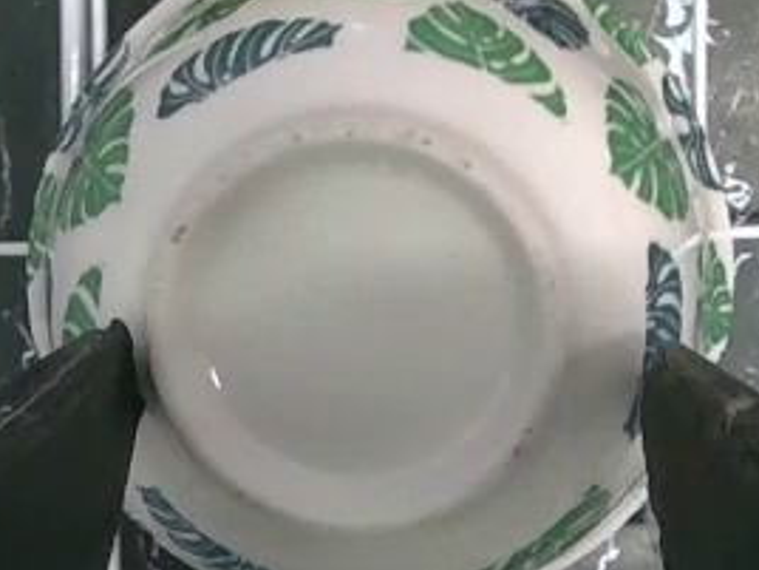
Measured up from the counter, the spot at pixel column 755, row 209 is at 0.000 metres.
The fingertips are 0.094 metres off the counter.
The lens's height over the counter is 0.240 metres.
